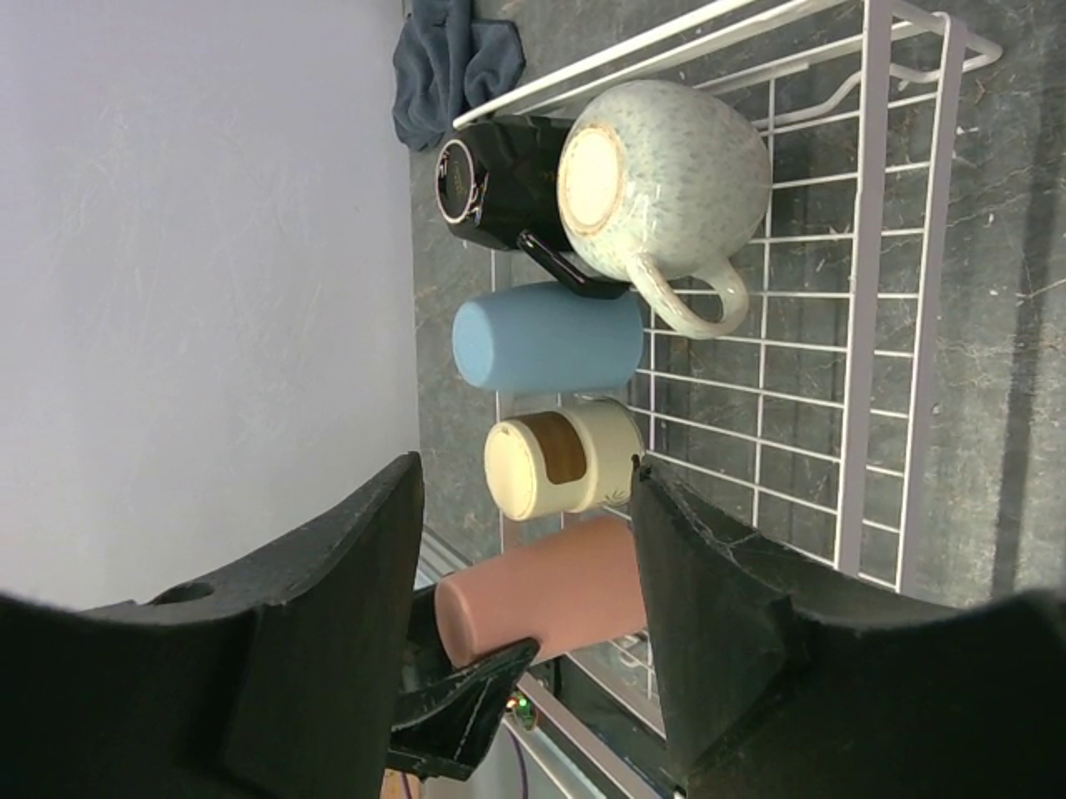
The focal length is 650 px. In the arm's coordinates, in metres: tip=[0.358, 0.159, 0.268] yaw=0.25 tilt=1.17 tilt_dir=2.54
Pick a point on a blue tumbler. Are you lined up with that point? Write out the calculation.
Blue tumbler: at (527, 340)
Going straight down, the gripper lands at: (1010, 401)
Error right in the picture ≈ -0.197 m
Error up in the picture ≈ 0.024 m
Picture right, in the arm's axes = (cos(yaw), sin(yaw)) = (cos(0.25), sin(0.25)) = (0.969, 0.247)
Picture up, in the arm's axes = (-sin(yaw), cos(yaw)) = (-0.247, 0.969)
Move = error right × picture right + error up × picture up = -0.197 × (0.969, 0.247) + 0.024 × (-0.247, 0.969) = (-0.197, -0.025) m
Goal = tip + move = (0.358, 0.159) + (-0.197, -0.025) = (0.161, 0.134) m
Length of the move = √((-0.197)² + (-0.025)²) = 0.199 m
Lined up (within 0.02 m)? 0.199 ≥ 0.02, so no
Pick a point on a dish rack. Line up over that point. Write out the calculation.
Dish rack: at (797, 416)
Going straight down, the gripper lands at: (1010, 401)
Error right in the picture ≈ -0.109 m
Error up in the picture ≈ -0.021 m
Picture right, in the arm's axes = (cos(yaw), sin(yaw)) = (cos(0.25), sin(0.25)) = (0.969, 0.247)
Picture up, in the arm's axes = (-sin(yaw), cos(yaw)) = (-0.247, 0.969)
Move = error right × picture right + error up × picture up = -0.109 × (0.969, 0.247) + (-0.021) × (-0.247, 0.969) = (-0.100, -0.047) m
Goal = tip + move = (0.358, 0.159) + (-0.100, -0.047) = (0.258, 0.112) m
Length of the move = √((-0.100)² + (-0.047)²) = 0.110 m
Lined up to begin with (within 0.02 m)? 0.110 ≥ 0.02, so no
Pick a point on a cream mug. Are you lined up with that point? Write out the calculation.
Cream mug: at (663, 170)
Going straight down, the gripper lands at: (1010, 401)
Error right in the picture ≈ -0.092 m
Error up in the picture ≈ 0.101 m
Picture right, in the arm's axes = (cos(yaw), sin(yaw)) = (cos(0.25), sin(0.25)) = (0.969, 0.247)
Picture up, in the arm's axes = (-sin(yaw), cos(yaw)) = (-0.247, 0.969)
Move = error right × picture right + error up × picture up = -0.092 × (0.969, 0.247) + 0.101 × (-0.247, 0.969) = (-0.114, 0.075) m
Goal = tip + move = (0.358, 0.159) + (-0.114, 0.075) = (0.244, 0.234) m
Length of the move = √((-0.114)² + 0.075²) = 0.136 m
Lined up (within 0.02 m)? 0.136 ≥ 0.02, so no
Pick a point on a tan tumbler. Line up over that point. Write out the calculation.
Tan tumbler: at (563, 591)
Going straight down, the gripper lands at: (1010, 401)
Error right in the picture ≈ -0.202 m
Error up in the picture ≈ -0.138 m
Picture right, in the arm's axes = (cos(yaw), sin(yaw)) = (cos(0.25), sin(0.25)) = (0.969, 0.247)
Picture up, in the arm's axes = (-sin(yaw), cos(yaw)) = (-0.247, 0.969)
Move = error right × picture right + error up × picture up = -0.202 × (0.969, 0.247) + (-0.138) × (-0.247, 0.969) = (-0.162, -0.184) m
Goal = tip + move = (0.358, 0.159) + (-0.162, -0.184) = (0.196, -0.025) m
Length of the move = √((-0.162)² + (-0.184)²) = 0.245 m
Lined up to begin with (within 0.02 m)? 0.245 ≥ 0.02, so no
